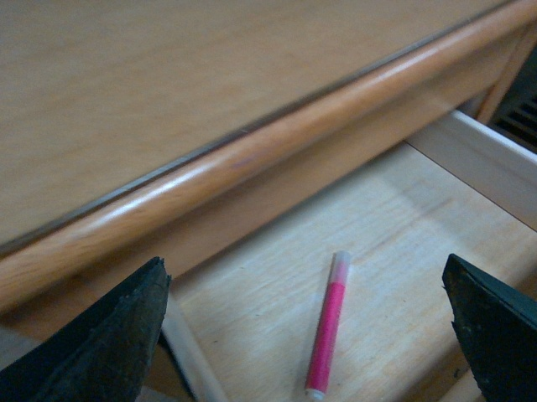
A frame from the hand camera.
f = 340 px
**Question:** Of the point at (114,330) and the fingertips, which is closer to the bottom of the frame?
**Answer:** The point at (114,330)

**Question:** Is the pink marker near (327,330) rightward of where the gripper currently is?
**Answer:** Yes

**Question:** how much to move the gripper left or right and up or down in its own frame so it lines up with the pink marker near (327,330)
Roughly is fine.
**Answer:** 4 cm to the right / 17 cm down

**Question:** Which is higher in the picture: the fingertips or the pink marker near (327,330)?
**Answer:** The fingertips

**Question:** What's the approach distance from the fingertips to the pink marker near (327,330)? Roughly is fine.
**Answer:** 12 cm

